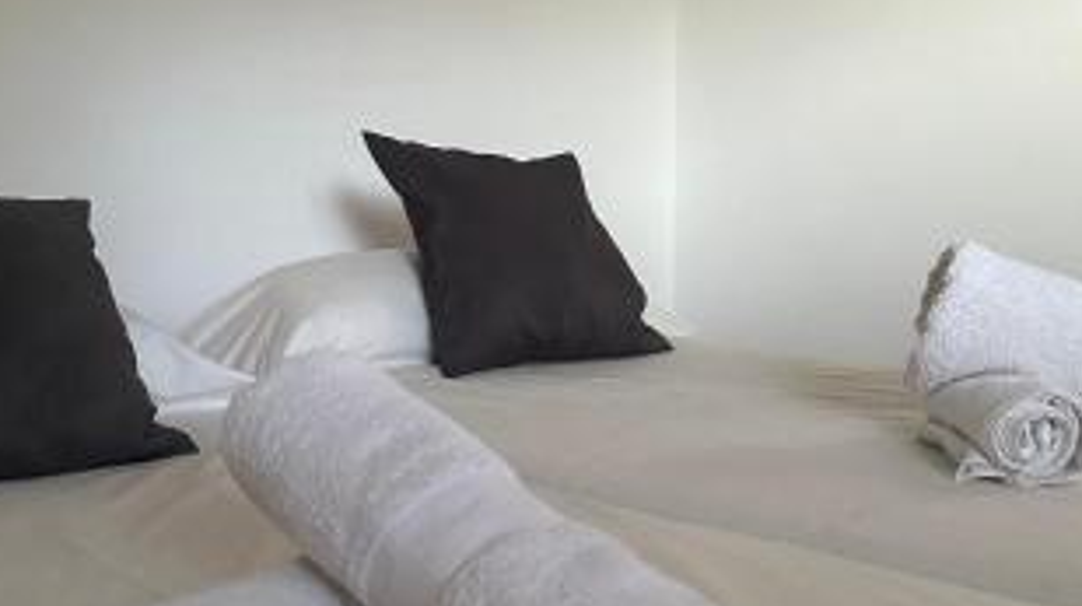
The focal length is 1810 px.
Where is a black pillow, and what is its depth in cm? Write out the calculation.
Pixel: (512, 260)
Edge pixels: (365, 131), (656, 352)
Span in pixels = √((656 - 365)² + (352 - 131)²) = 365 px
True span ≈ 50.3 cm
Distance = focal length · true span / span in pixels = 1810 · 50.3 / 365 = 249.4 cm
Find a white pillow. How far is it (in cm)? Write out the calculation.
Pixel: (320, 313)
Edge pixels: (187, 334), (421, 299)
Span in pixels = √((421 - 187)² + (334 - 299)²) = 237 px
True span ≈ 32.4 cm
Distance = focal length · true span / span in pixels = 1810 · 32.4 / 237 = 247.4 cm
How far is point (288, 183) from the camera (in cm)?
268.6
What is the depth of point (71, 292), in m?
1.970
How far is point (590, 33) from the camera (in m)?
3.101
